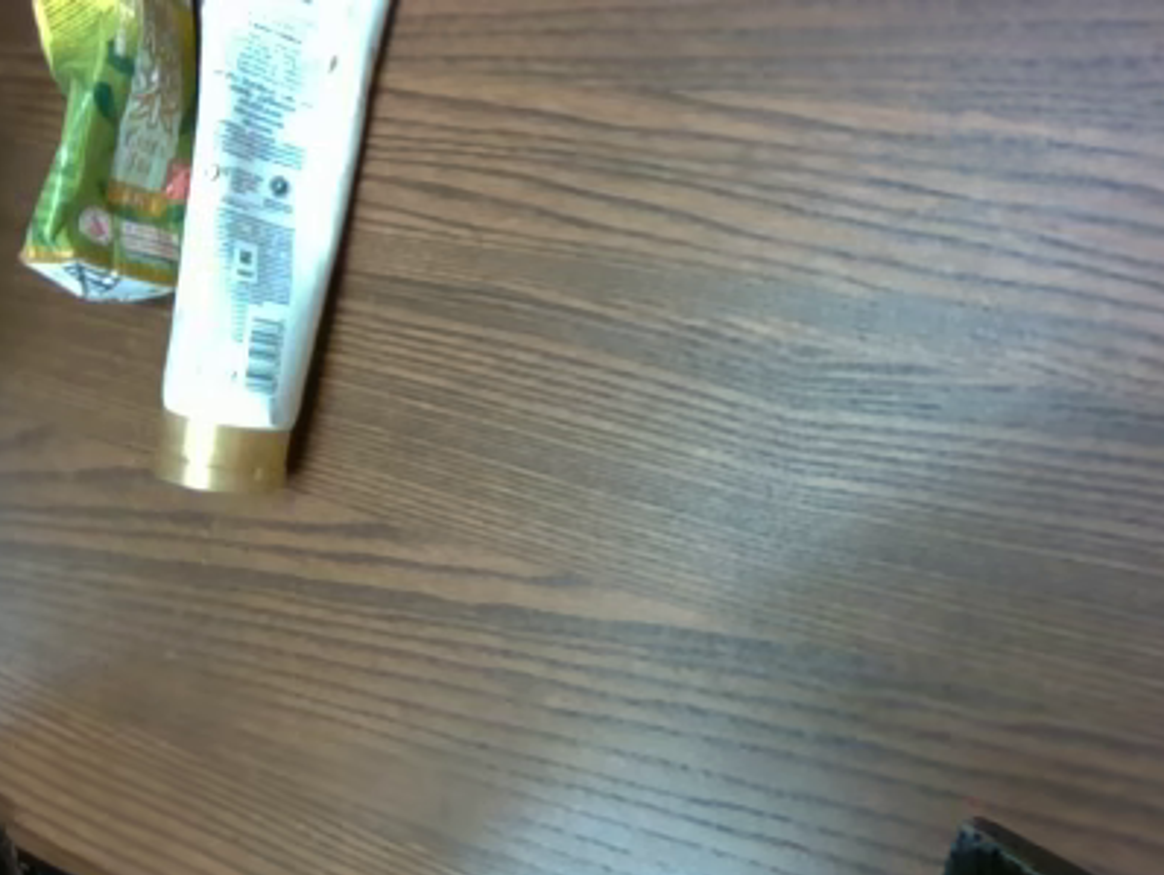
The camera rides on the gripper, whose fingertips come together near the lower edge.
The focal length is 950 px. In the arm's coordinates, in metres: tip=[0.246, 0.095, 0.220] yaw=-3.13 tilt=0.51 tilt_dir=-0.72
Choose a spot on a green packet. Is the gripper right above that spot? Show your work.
Green packet: pixel (103, 244)
Going straight down, the gripper lands at: (753, 571)
Offset right in the image ≈ -0.234 m
Offset up in the image ≈ 0.113 m
Image right, in the arm's axes = (cos(yaw), sin(yaw)) = (cos(-3.13), sin(-3.13)) = (-1.000, -0.012)
Image up, in the arm's axes = (-sin(yaw), cos(yaw)) = (0.012, -1.000)
Move = offset right × image right + offset up × image up = -0.234 × (-1.000, -0.012) + 0.113 × (0.012, -1.000) = (0.235, -0.110) m
Target = tip + move = (0.246, 0.095) + (0.235, -0.110) = (0.481, -0.015) m
Length of the move = √(0.235² + (-0.110)²) = 0.259 m
Lined up (within 0.02 m)? 0.259 ≥ 0.02, so no
